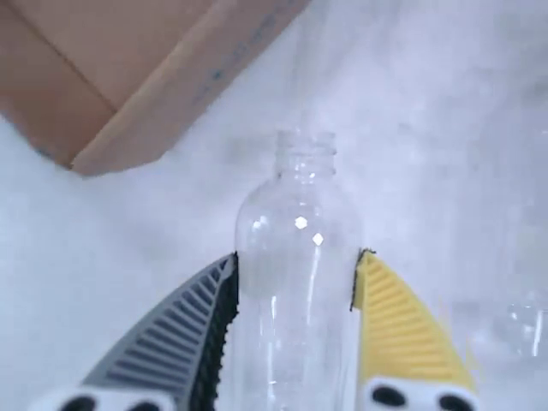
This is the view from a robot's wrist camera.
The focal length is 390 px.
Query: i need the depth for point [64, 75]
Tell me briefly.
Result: Looking through the camera, point [64, 75] is about 14.5 cm away.
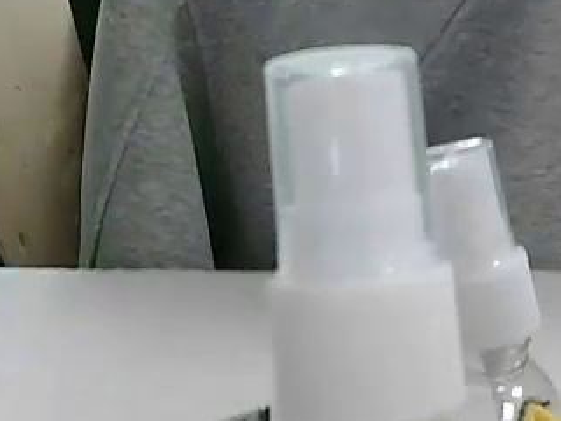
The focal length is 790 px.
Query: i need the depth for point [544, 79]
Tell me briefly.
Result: Looking through the camera, point [544, 79] is about 36.1 cm away.
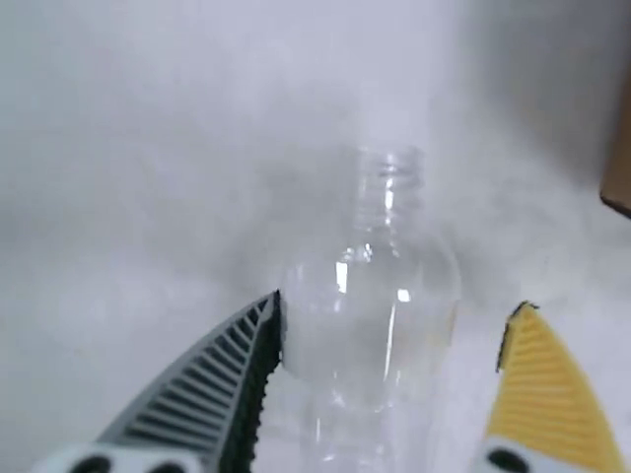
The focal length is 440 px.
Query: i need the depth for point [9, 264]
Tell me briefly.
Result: Looking through the camera, point [9, 264] is about 12.8 cm away.
